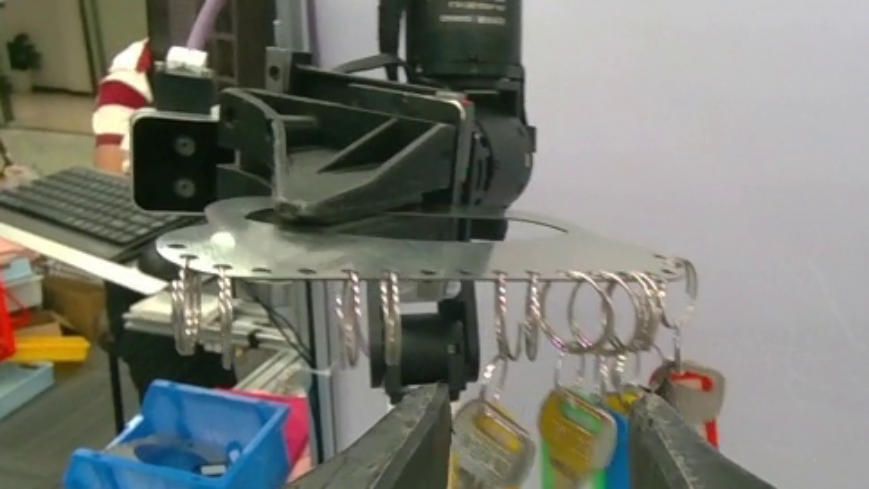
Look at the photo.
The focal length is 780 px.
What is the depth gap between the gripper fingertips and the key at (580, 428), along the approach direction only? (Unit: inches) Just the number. 1.2
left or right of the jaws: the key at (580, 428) right
